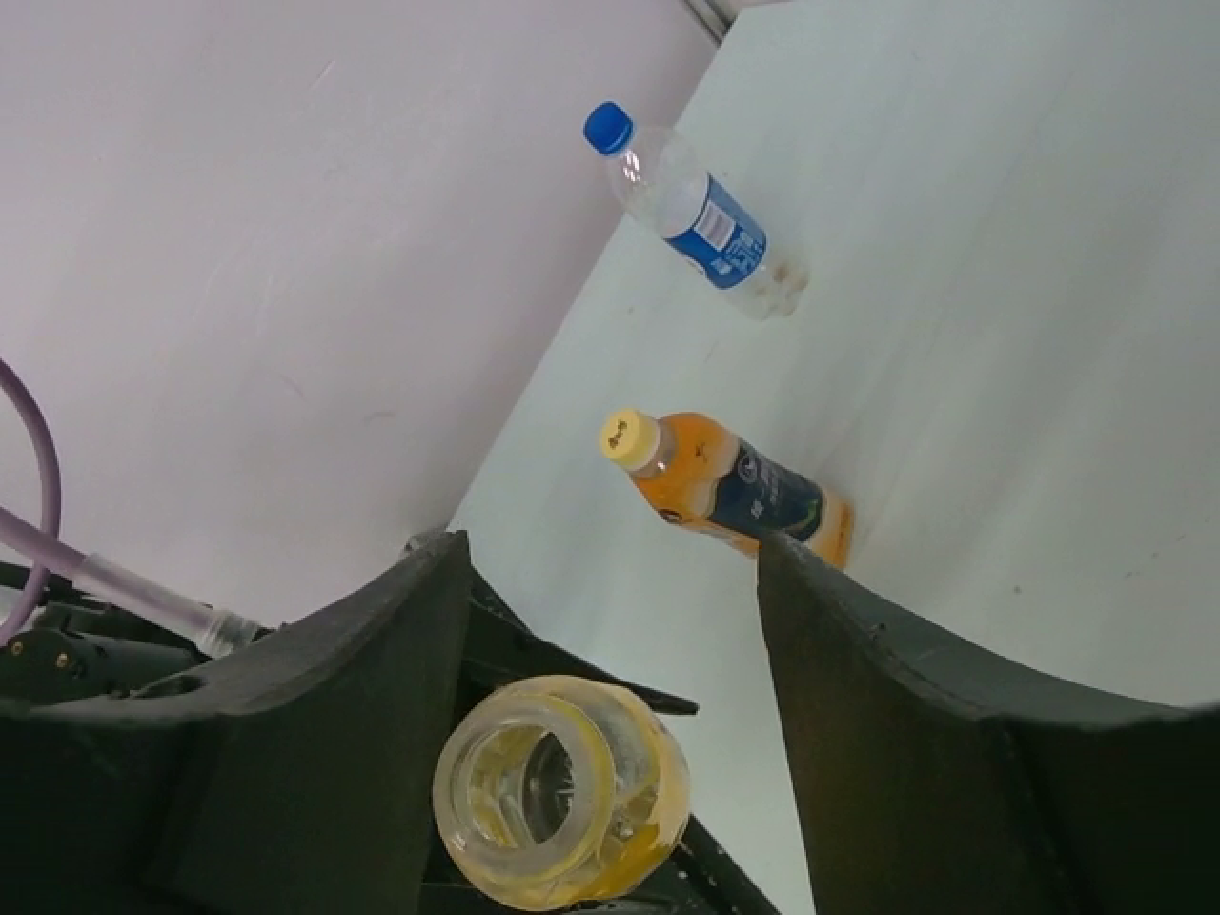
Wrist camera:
In standard image coordinates, where y grows downward, which of the yellow cap at [630, 433] or the blue cap at [607, 128] has the larger y value?
A. the yellow cap
B. the blue cap
A
Scanning the photo from top to bottom, do you reach the yellow cap at [630, 433] after the blue cap at [607, 128]?
A. no
B. yes
B
